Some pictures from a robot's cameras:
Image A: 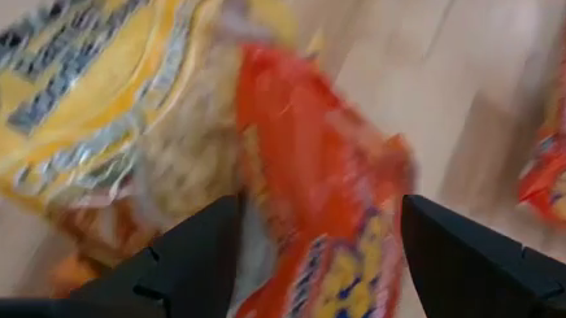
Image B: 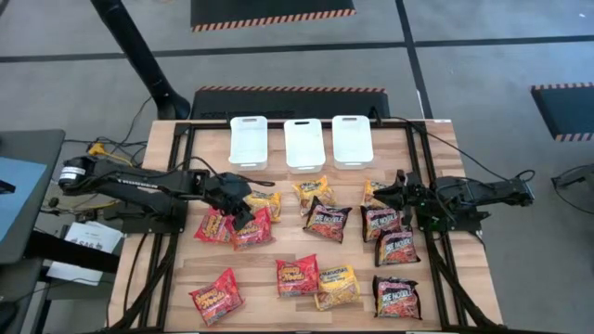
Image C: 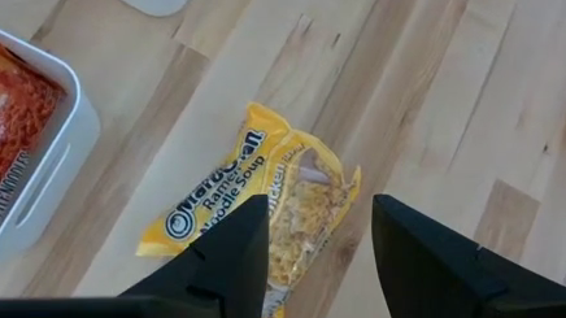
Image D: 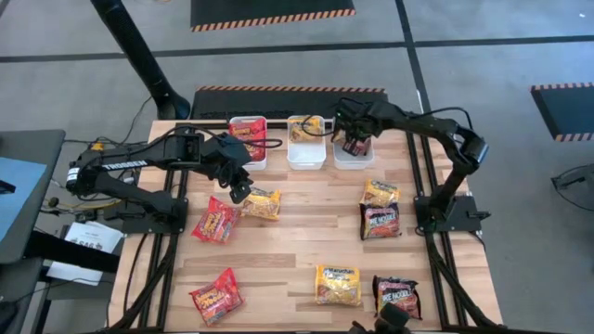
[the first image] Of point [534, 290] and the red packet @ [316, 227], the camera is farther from the red packet @ [316, 227].
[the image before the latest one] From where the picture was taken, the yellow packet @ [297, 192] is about 31.0 cm away.
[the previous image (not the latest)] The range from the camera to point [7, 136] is 25.8 cm.
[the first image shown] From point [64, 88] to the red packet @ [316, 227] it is 9.5 cm.
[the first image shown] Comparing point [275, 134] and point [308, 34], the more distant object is point [308, 34].
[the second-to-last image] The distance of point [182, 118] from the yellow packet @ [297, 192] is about 11.1 cm.
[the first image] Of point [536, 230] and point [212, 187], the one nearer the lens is point [212, 187].
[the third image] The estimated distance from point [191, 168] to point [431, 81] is 22.3 cm.
